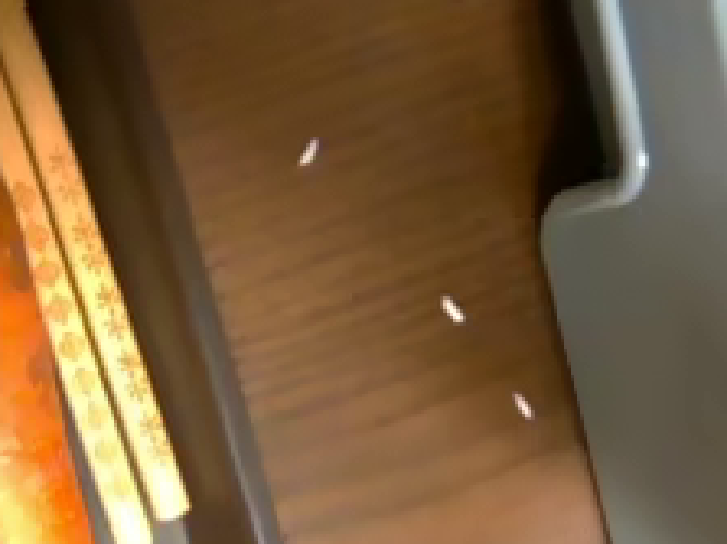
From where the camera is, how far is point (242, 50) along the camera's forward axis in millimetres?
208

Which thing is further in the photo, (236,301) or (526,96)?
(526,96)

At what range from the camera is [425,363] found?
0.227 m

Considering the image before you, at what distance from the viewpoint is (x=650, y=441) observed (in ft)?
0.735

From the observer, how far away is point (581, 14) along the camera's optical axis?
214mm

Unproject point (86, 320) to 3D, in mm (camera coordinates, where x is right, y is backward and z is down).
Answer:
(-50, -186, 9)

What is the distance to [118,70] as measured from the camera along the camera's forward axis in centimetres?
19.8

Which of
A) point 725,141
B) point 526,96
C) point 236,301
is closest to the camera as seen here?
point 725,141

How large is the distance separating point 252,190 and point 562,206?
6.2 cm

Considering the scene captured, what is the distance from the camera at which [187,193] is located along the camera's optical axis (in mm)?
204

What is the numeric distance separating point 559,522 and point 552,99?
9.1 centimetres

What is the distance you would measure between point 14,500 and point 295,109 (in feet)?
0.309

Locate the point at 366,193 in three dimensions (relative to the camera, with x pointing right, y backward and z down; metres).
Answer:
(0.000, -0.220, -0.015)

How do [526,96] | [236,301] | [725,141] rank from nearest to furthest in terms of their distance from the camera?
[725,141] → [236,301] → [526,96]

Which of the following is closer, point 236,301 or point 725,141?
point 725,141

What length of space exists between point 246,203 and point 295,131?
0.056 ft

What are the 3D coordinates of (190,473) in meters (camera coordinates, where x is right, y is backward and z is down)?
(-0.033, -0.198, 0.038)

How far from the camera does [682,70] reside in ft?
0.622

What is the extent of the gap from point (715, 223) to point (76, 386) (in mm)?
113

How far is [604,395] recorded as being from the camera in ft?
0.762

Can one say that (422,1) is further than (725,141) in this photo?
Yes

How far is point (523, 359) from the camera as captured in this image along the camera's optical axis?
23.6 centimetres

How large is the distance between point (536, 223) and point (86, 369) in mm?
102
